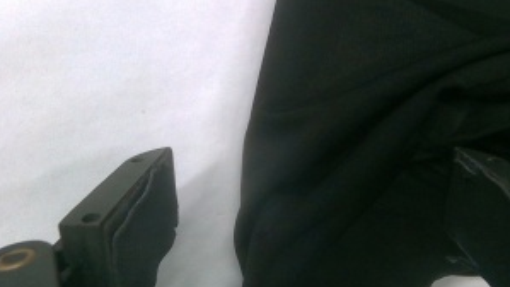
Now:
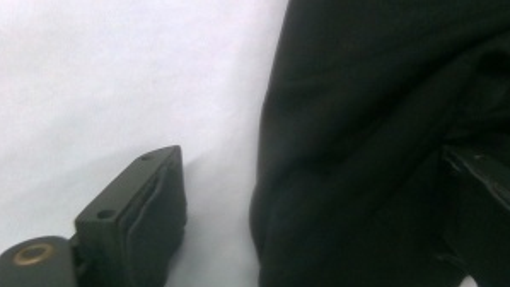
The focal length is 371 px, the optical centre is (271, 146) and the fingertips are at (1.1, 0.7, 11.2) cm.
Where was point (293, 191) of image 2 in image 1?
[273, 212]
